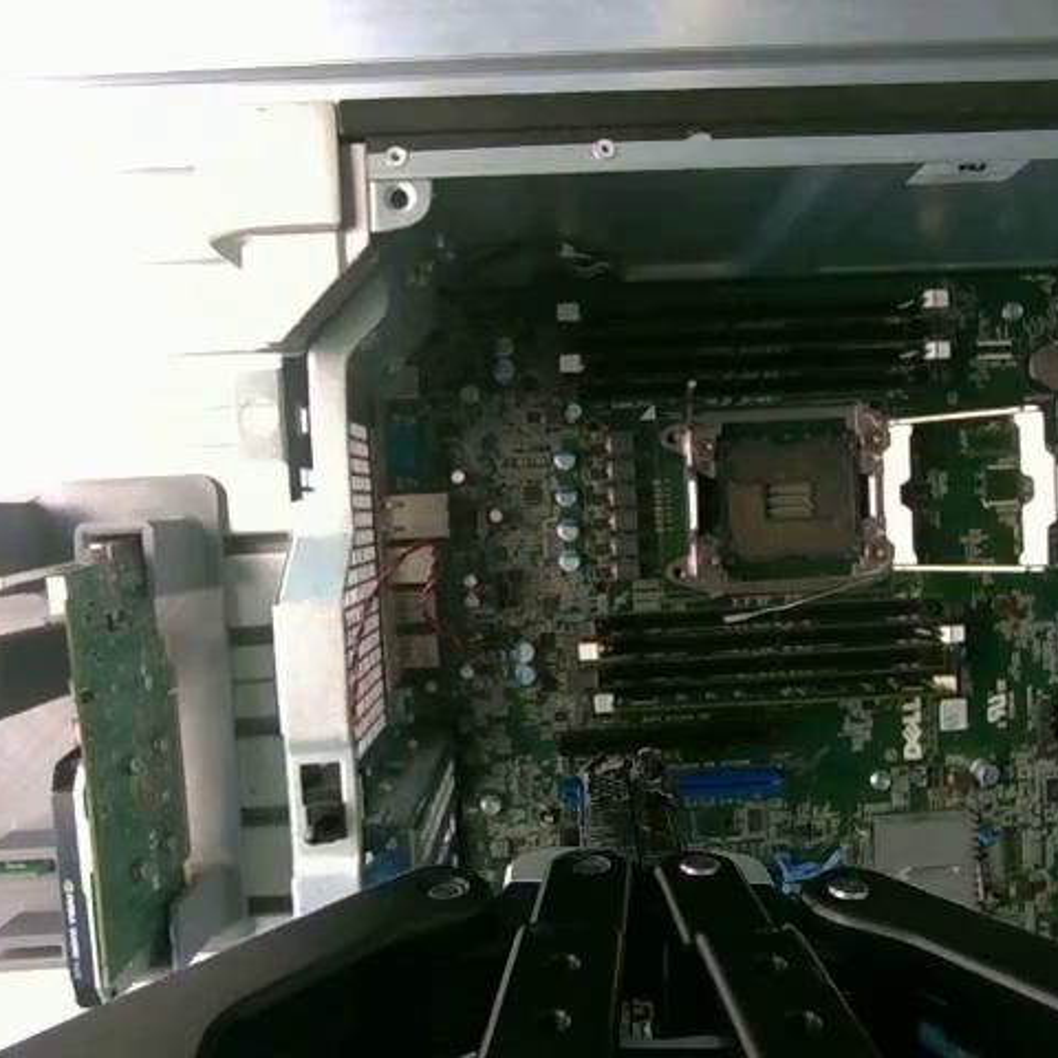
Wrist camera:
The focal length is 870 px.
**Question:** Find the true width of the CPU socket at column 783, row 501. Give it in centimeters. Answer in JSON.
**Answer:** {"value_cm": 8}

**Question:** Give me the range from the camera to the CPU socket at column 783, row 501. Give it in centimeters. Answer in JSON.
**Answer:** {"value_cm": 36}

